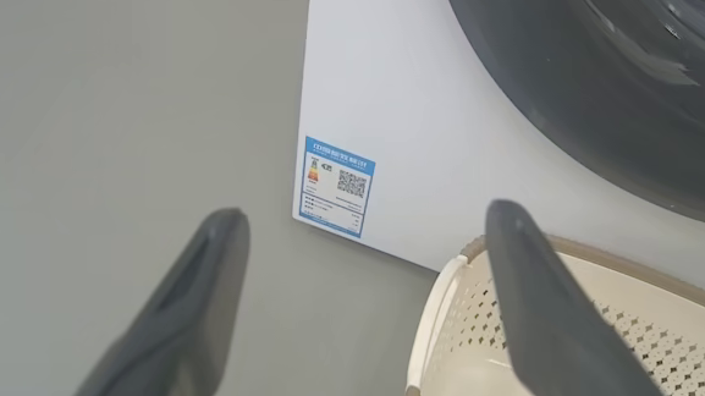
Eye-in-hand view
1. From where this photo was taken, how far away is the blue label sticker at (339, 174), in cm? Reply in plain English.
Depth: 53.5 cm.
2. Check whether the width of the blue label sticker at (339, 174) is under 2.8 cm. (yes/no)
no
